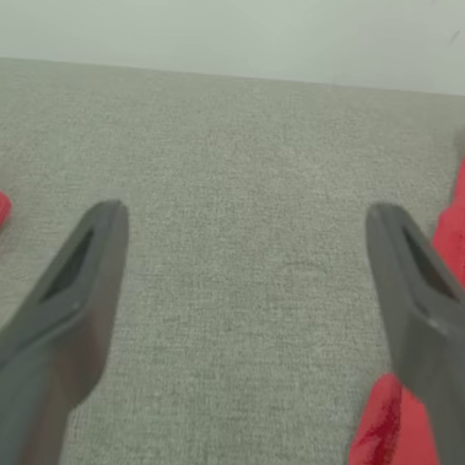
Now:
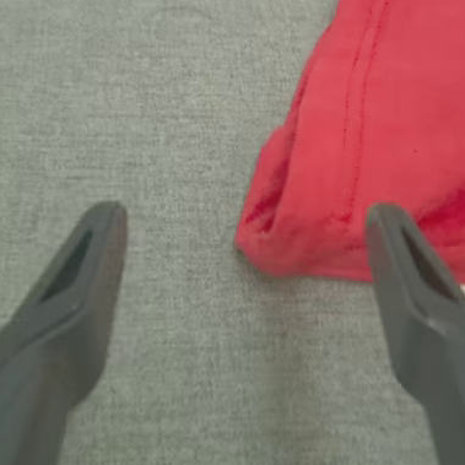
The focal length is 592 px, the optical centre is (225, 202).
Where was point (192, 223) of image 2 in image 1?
[325, 464]
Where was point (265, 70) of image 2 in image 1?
[373, 322]
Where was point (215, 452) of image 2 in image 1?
out of view
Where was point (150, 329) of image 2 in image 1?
out of view
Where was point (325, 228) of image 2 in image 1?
out of view
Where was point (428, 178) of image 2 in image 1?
out of view
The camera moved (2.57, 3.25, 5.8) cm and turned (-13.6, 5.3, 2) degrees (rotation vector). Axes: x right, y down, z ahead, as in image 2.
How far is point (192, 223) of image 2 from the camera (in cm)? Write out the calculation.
Match in image 1: (325, 464)
Lens distortion: small
Corrected for the turn = (325, 464) rotated by (13.6, -5.3, -2) degrees = (270, 305)
Shift in y = 305 - 223 = 82 px
Pixels from centre = 305 - 202 = 103 px
Depth = (focal length · move down - pixels from centre · move ahead) / shift = (592 · 3.25 - 103 · 5.8) / 82 = (1924 - 597.4) / 82 = 1326.6 / 82 = 16.2 cm
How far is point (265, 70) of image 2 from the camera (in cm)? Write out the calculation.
Match in image 1: (373, 322)
Lens distortion: small
Corrected for the turn = (373, 322) rotated by (13.6, -5.3, -2) degrees = (315, 175)
Shift in y = 175 - 70 = 105 px
Pixels from centre = 175 - 202 = -27 px
Depth = (focal length · move down - pixels from centre · move ahead) / shift = (592 · 3.25 - (-27) · 5.8) / 105 = (1924 - (-156.6)) / 105 = 2080.6 / 105 = 19.8 cm
